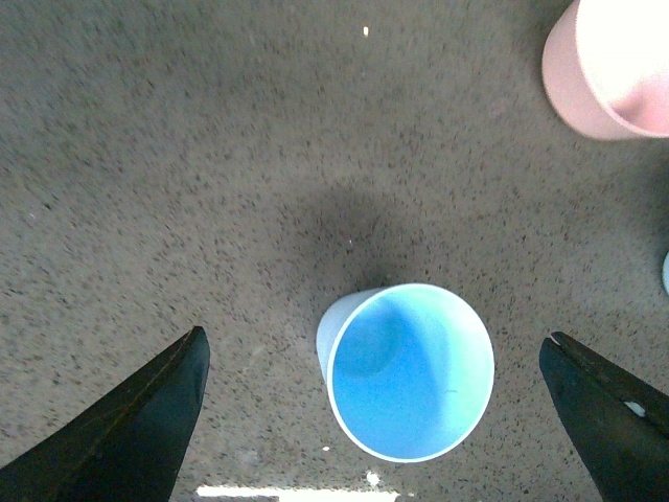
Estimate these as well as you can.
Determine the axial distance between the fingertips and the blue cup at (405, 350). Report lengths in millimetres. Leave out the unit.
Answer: 104
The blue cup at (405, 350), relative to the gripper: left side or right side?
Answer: right
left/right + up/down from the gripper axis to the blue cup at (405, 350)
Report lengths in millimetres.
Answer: 32 right, then 98 down
